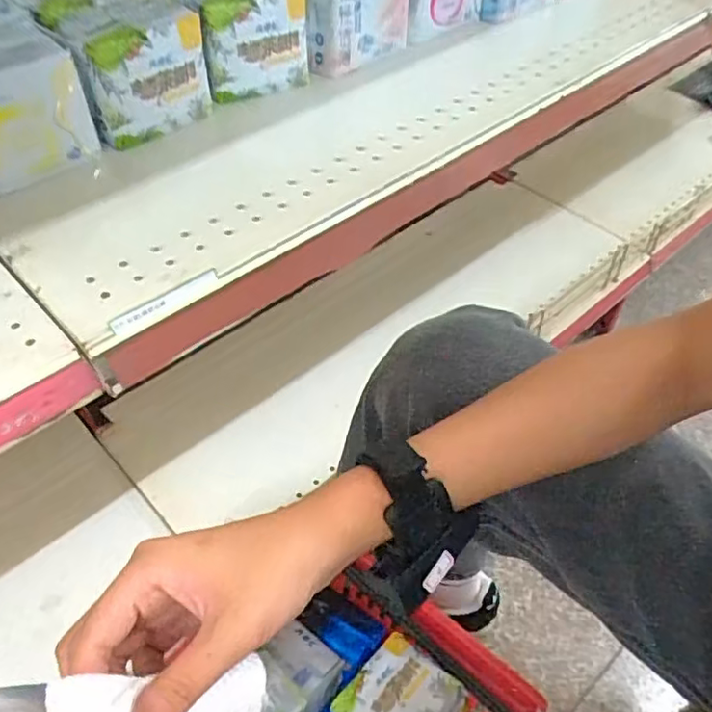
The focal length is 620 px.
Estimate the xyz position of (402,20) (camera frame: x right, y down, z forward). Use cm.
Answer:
(4.7, -32.6, 63.3)

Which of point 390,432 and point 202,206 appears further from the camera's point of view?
point 202,206

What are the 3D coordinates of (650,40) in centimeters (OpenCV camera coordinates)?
(30.9, -32.7, 66.2)

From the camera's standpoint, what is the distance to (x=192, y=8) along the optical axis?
52.8 centimetres

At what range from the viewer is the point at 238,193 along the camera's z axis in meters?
0.494

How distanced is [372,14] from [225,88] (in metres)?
0.153

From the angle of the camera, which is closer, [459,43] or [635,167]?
[459,43]

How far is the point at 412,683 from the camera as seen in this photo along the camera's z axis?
0.545m

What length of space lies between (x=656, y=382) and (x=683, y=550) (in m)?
0.153

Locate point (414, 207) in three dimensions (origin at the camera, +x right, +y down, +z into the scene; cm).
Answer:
(5.3, -12.9, 55.7)

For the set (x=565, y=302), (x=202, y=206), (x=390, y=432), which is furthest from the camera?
(x=565, y=302)

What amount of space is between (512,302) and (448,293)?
0.375ft

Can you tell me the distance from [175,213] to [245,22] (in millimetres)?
196

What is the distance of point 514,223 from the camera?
0.997 metres

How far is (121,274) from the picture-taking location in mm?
439

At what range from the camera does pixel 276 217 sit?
0.484 metres

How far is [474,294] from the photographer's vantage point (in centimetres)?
93.1

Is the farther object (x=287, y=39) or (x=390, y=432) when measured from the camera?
(x=287, y=39)

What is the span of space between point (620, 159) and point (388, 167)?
684 millimetres

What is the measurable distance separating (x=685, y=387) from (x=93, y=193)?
477 mm

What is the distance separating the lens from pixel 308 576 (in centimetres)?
27.8

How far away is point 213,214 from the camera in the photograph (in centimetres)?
47.9

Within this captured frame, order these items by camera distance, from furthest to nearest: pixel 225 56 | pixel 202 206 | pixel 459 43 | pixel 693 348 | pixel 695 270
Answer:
pixel 695 270 > pixel 459 43 > pixel 225 56 > pixel 202 206 > pixel 693 348
